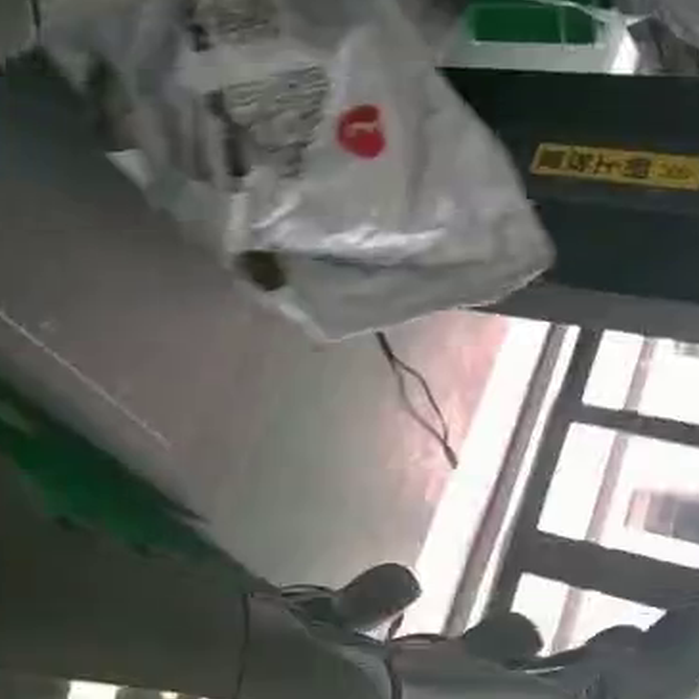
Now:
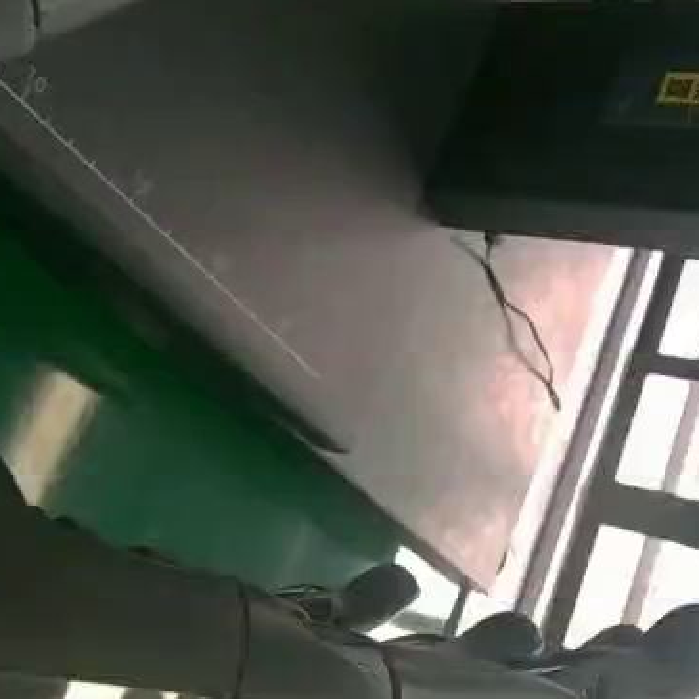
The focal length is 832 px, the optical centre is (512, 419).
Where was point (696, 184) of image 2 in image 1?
[563, 257]
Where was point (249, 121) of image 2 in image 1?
[87, 185]
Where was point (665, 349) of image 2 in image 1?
[589, 399]
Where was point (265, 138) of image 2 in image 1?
[106, 202]
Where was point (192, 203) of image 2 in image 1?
[16, 270]
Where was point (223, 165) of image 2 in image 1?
[54, 231]
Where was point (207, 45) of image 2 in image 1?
[36, 107]
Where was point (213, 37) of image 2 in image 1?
[43, 100]
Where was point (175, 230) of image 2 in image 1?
out of view
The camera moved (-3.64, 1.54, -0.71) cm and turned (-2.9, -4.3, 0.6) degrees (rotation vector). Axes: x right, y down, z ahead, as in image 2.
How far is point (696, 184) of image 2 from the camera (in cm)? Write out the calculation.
Same point in image 1: (563, 257)
Lens distortion: small
Corrected for the turn = (563, 257) rotated by (2.9, 4.3, -0.6) degrees = (625, 211)
Disparity in x = 625 - 696 = -71 px
Pixels from centre = 625 - 512 = 113 px
Depth = (focal length * move right - pixels from centre * move ahead) / disparity = (832 * (-3.64) - 113 * (-0.71)) / (-71) = (-3028.48 - (-80.23)) / (-71) = -2948.25 / (-71) = 41.5 cm
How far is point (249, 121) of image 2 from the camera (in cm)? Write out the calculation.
Same point in image 1: (87, 185)
Lens distortion: small
Corrected for the turn = (87, 185) rotated by (2.9, 4.3, -0.6) degrees = (155, 152)
Disparity in x = 155 - 249 = -94 px
Pixels from centre = 155 - 512 = -357 px
Depth = (focal length * move right - pixels from centre * move ahead) / disparity = (832 * (-3.64) - (-357) * (-0.71)) / (-94) = (-3028.48 - 253.47) / (-94) = -3281.95 / (-94) = 34.9 cm
